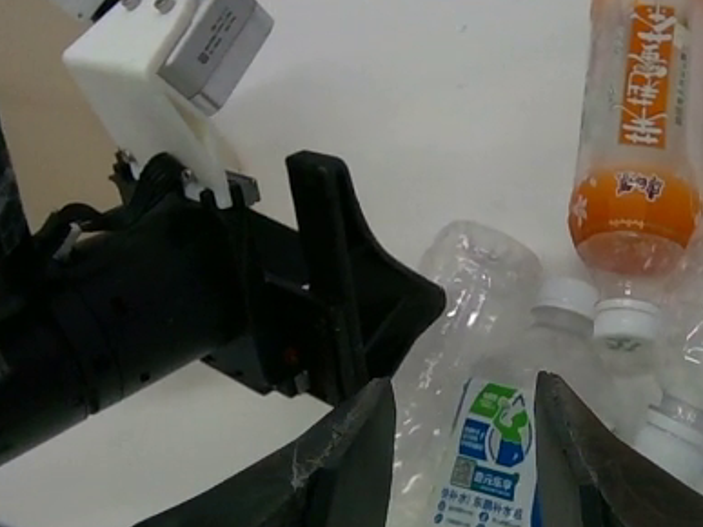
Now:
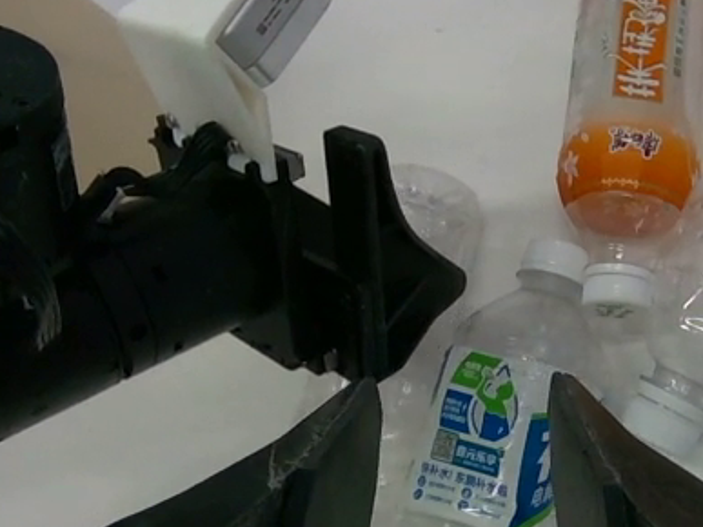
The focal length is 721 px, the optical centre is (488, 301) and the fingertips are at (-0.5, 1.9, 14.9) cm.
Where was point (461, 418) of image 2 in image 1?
[479, 445]
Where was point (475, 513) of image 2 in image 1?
out of view
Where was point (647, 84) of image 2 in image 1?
[650, 132]
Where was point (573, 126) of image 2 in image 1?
[582, 172]
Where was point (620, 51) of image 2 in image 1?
[625, 103]
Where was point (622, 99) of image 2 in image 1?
[627, 146]
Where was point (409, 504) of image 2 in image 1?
out of view
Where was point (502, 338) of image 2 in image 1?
[517, 370]
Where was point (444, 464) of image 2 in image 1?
[462, 489]
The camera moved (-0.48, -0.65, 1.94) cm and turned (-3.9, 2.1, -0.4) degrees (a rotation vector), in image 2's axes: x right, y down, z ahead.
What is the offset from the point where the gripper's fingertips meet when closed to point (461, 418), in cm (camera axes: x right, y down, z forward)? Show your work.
Match in image 1: (479, 445)
Lens distortion: small
Without the rotation = (479, 445) rotated by (3.9, -2.1, 0.4) degrees = (452, 395)
Parallax in y = 395 - 418 = -23 px
Pixels from centre = 395 - 301 = 94 px
Depth = (focal length * move down - pixels from centre * move ahead) / parallax = (721 * (-0.65) - 94 * 1.94) / (-23) = (-468.65 - 182.36) / (-23) = -651.01 / (-23) = 28.3 cm
Right of the camera = (x - centre x) * depth / focal length = (461 - 488) * 28.3 / 721 = -1.1 cm
Down from the camera = (y - centre y) * depth / focal length = (418 - 301) * 28.3 / 721 = 4.6 cm
Offset = (right, down, depth) - fingertips = (-1.1, 4.6, 28.3) - (-0.5, 1.9, 14.9) = (-0.6, 2.7, 13.4) cm
If I closed now, would that point be between the fingertips? no
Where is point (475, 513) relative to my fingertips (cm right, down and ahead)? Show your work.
Match in image 1: out of view, so can't triangulate
Estimated depth: about 27.4 cm
Right of the camera = (x - centre x) * depth / focal length = (475 - 488) * 27.4 / 721 = -0.5 cm
Down from the camera = (y - centre y) * depth / focal length = (513 - 301) * 27.4 / 721 = 8.1 cm
Offset = (right, down, depth) - fingertips = (-0.5, 8.1, 27.4) - (-0.5, 1.9, 14.9) = (0.0, 6.2, 12.5) cm
If I closed now, would that point be between the fingertips? no
